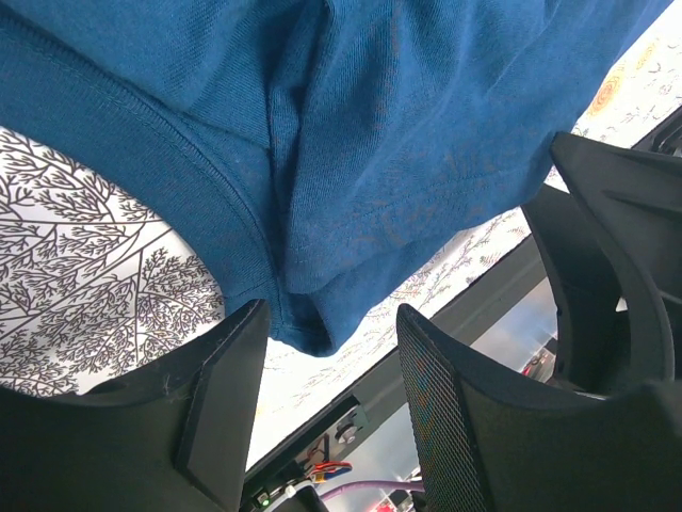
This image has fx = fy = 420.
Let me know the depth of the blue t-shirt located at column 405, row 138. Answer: 15 cm or so.
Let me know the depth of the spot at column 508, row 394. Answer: 7 cm or so.
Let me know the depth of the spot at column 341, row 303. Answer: 18 cm or so.
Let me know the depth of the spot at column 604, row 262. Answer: 23 cm or so.
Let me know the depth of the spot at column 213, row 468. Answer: 9 cm or so.
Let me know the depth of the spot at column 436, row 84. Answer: 13 cm or so.
